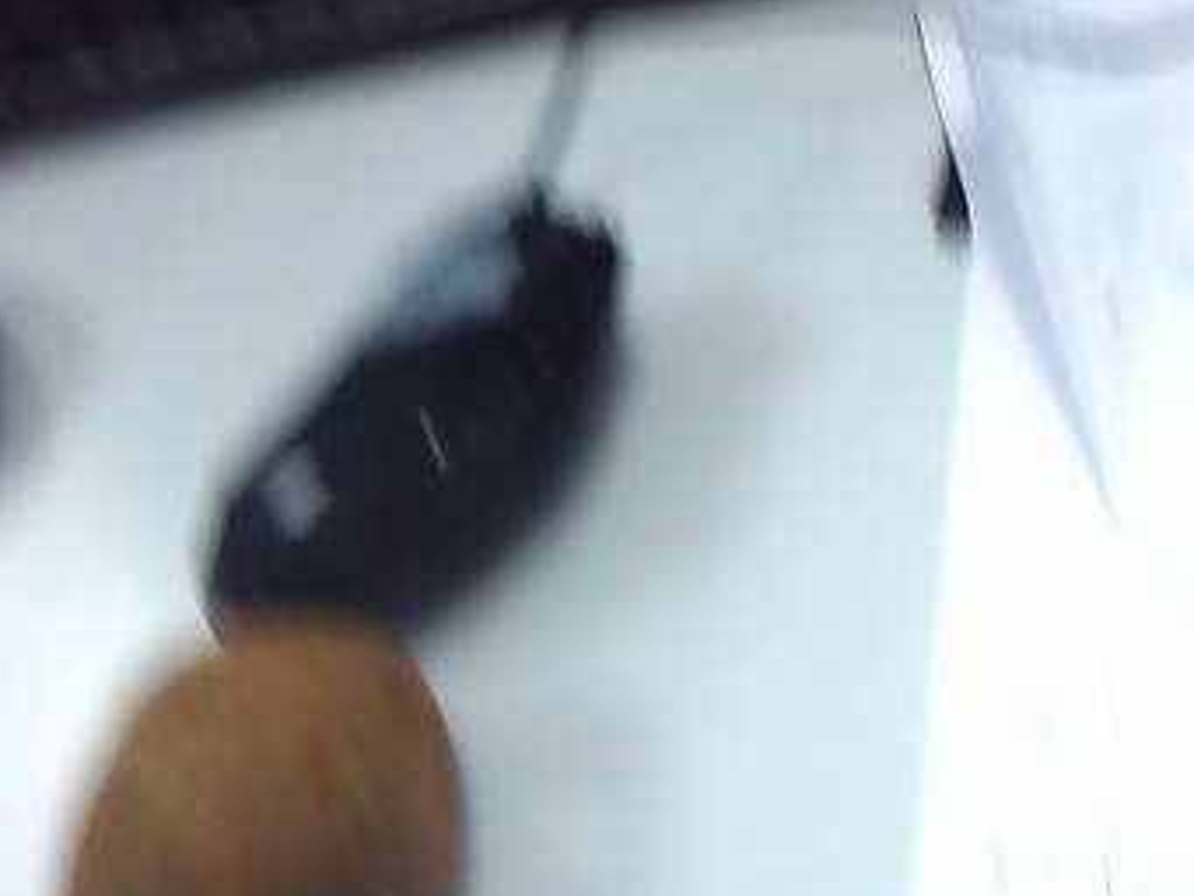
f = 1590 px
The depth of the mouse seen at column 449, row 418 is 29 cm.
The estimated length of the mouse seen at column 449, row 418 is 10 cm.
